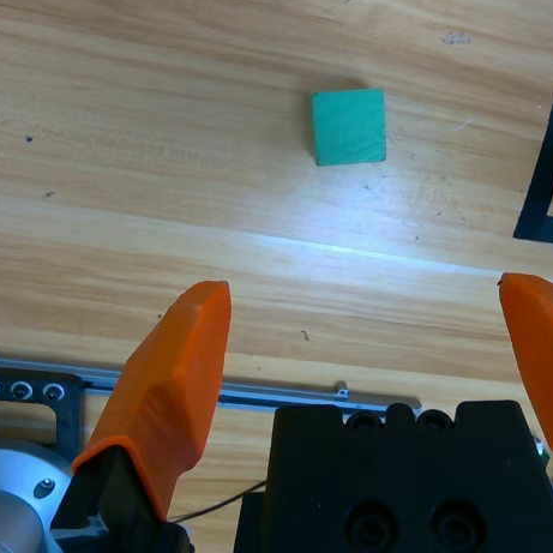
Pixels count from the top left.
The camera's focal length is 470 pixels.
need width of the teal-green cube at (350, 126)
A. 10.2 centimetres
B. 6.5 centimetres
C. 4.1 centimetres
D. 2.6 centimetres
C.
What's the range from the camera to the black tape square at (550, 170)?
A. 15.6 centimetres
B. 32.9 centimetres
B.
